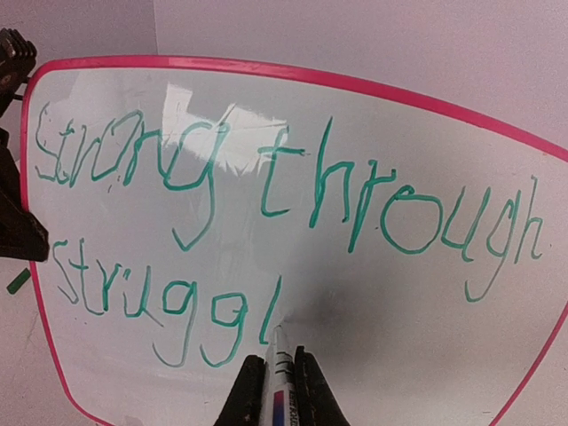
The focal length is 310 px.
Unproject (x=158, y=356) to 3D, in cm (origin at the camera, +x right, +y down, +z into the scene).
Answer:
(-7.2, 8.6, 16.2)

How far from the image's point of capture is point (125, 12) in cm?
54.1

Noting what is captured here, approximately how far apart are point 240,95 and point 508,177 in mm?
129

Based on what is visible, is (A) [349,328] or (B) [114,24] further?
(B) [114,24]

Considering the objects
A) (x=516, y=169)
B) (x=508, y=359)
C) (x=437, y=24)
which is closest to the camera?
(x=516, y=169)

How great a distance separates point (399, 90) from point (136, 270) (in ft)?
0.50

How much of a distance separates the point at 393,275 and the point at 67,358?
233 millimetres

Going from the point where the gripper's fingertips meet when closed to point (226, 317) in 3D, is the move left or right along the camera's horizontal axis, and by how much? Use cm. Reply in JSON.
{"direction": "left", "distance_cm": 2.8}

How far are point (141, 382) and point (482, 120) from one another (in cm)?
24.7

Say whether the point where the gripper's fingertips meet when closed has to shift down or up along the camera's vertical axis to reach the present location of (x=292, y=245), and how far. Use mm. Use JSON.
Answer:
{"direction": "up", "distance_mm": 37}

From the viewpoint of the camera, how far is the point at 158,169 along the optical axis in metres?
0.13

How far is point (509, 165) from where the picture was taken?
0.375ft

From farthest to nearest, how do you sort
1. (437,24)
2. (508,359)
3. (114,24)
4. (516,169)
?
(114,24) → (437,24) → (508,359) → (516,169)

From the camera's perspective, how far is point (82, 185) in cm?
13.8

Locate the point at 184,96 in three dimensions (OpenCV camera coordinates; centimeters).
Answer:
(-4.1, -5.1, 12.2)

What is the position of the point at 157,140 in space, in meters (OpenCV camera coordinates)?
(-0.054, -0.033, 0.129)

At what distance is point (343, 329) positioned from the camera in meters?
0.14

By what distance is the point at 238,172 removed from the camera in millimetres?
129

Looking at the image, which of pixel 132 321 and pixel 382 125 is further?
pixel 132 321

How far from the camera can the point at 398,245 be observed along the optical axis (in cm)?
13.0

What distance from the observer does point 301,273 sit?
0.453 feet

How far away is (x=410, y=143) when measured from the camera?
11.8 cm

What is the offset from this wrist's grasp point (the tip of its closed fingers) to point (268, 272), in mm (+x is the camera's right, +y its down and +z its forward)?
(-7, -24, 46)

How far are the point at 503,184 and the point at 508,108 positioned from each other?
0.36 metres

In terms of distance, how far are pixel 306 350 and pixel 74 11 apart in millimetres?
704

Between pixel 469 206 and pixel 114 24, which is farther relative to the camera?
pixel 114 24

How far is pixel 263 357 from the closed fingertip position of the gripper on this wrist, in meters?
0.07
